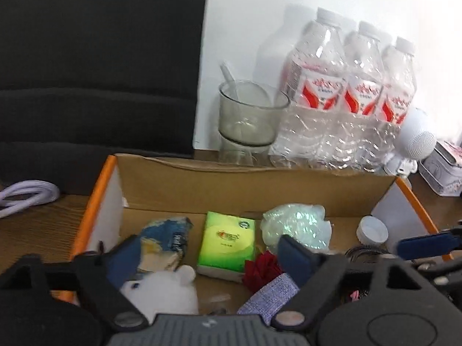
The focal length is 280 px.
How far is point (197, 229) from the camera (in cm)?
27.5
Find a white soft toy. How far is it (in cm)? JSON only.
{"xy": [160, 293], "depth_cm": 17.3}
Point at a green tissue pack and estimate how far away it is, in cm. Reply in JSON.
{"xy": [227, 245], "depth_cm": 24.4}
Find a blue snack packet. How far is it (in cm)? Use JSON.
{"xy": [163, 242], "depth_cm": 23.5}
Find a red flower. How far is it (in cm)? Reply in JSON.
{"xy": [261, 270], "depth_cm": 21.8}
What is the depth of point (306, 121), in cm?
32.5
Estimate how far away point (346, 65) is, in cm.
29.5
